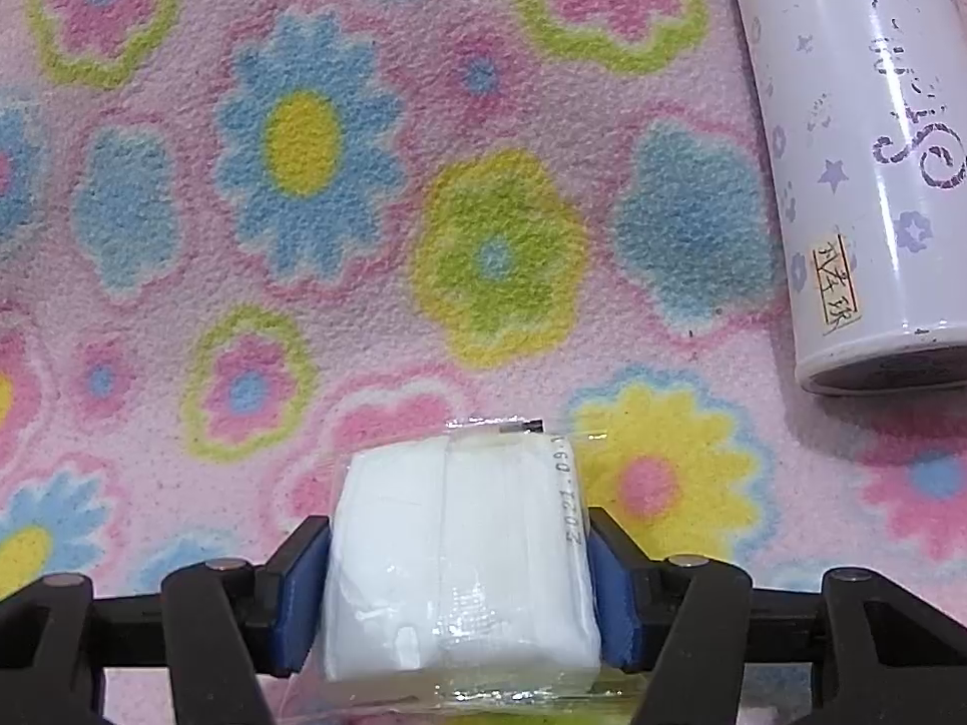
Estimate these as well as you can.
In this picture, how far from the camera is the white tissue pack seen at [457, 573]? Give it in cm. 11.6cm
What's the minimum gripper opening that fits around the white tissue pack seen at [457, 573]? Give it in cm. 4.3cm
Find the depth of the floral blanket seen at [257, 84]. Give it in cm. 21.3cm
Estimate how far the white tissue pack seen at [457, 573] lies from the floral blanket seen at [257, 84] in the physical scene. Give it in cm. 16.3cm
